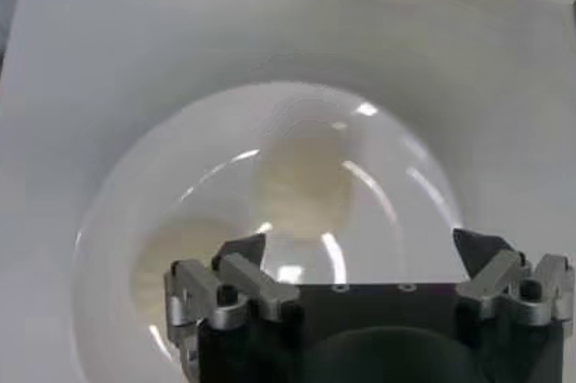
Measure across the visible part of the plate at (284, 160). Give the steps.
Real span: about 29.1 cm
Opposite edges: (71, 284), (428, 153)
Span in pixels = sqrt((428 - 71)^2 + (284 - 153)^2) = 380 px
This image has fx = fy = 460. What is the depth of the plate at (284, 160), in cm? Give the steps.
Depth = focal length * real span / span in pixels = 460 * 29.1 / 380 = 35.2 cm
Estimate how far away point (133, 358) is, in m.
0.349
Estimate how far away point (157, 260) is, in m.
0.353
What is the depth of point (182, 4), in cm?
35.9
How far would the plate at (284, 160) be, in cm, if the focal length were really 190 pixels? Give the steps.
Depth = focal length * real span / span in pixels = 190 * 29.1 / 380 = 14.6 cm
